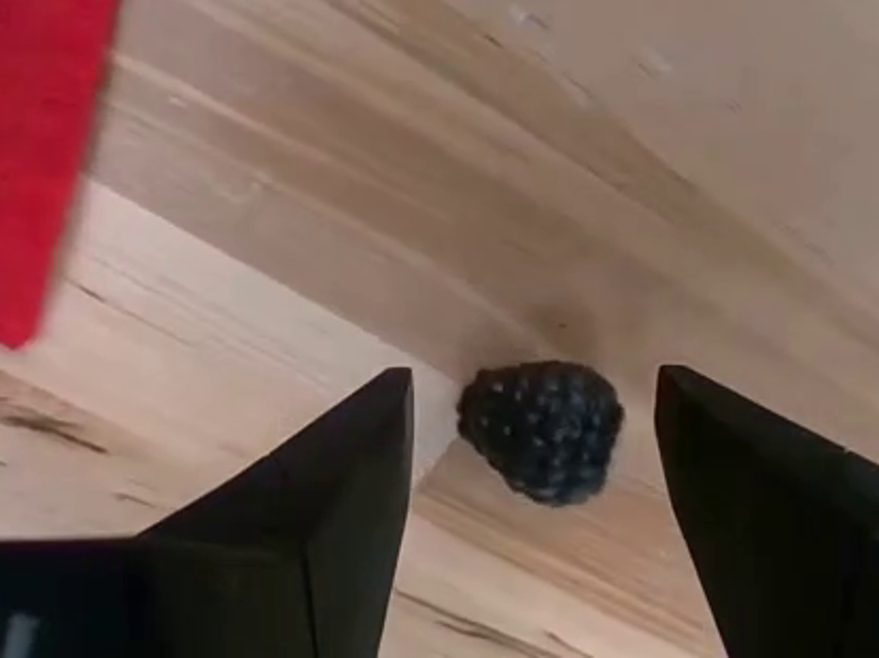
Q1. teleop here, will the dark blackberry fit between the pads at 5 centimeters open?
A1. Yes.

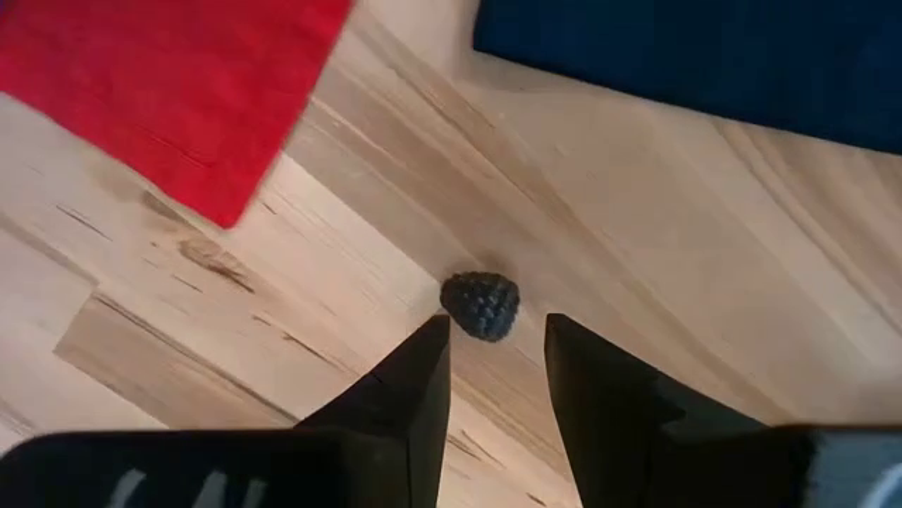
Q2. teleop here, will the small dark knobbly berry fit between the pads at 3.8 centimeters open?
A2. Yes.

